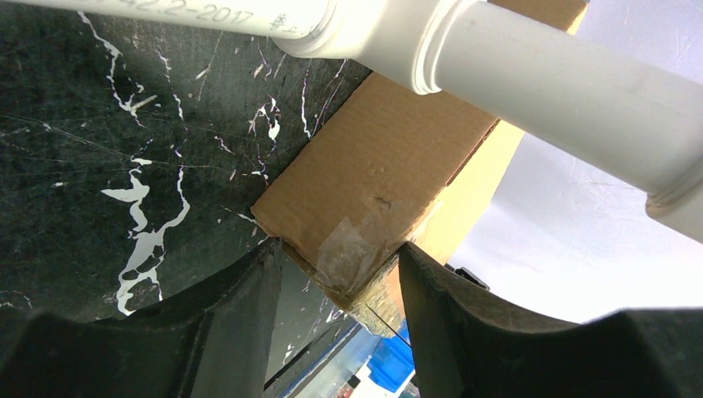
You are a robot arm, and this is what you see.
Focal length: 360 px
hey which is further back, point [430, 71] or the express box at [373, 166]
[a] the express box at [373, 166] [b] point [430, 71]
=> [a] the express box at [373, 166]
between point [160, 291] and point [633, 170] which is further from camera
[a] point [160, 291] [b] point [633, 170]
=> [a] point [160, 291]
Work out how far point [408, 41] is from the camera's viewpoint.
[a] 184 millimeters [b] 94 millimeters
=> [b] 94 millimeters
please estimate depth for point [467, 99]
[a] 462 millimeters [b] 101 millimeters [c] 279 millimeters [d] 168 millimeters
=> [b] 101 millimeters
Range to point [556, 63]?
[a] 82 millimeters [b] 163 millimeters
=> [a] 82 millimeters
